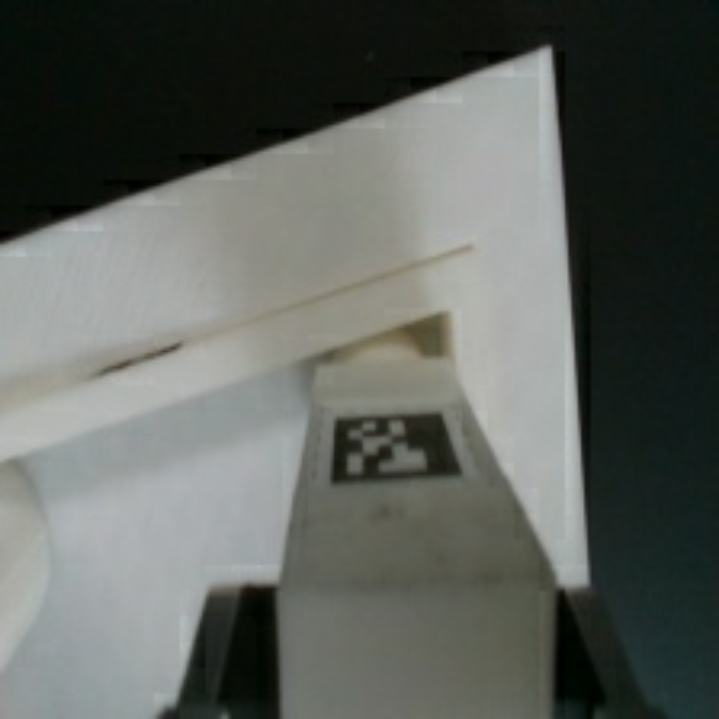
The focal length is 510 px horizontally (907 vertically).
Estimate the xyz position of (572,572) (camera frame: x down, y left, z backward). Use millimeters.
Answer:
(31, -52, -127)

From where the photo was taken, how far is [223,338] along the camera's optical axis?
0.397 ft

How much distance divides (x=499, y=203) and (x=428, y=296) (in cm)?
2.0

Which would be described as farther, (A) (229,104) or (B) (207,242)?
(A) (229,104)

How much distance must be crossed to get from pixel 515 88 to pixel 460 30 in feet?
0.091

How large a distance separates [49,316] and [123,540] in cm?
4.9

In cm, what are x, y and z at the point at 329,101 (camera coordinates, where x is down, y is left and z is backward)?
(-3.9, 1.0, -13.9)

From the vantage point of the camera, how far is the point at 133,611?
15.6cm

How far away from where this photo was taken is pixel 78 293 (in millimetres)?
120

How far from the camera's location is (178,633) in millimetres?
156

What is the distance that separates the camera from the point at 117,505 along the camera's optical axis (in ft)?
0.497

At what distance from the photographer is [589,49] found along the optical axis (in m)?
0.137

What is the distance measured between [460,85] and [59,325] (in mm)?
99

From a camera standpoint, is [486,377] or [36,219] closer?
[486,377]

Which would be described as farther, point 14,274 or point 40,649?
point 40,649

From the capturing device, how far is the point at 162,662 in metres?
0.157

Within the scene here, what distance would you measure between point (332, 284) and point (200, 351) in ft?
0.108

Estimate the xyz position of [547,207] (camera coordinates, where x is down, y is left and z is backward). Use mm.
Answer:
(-19, -42, -117)

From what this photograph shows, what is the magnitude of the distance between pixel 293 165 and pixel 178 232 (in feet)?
0.094

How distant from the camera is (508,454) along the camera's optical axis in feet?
0.404

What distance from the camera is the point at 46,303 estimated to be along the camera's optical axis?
121mm
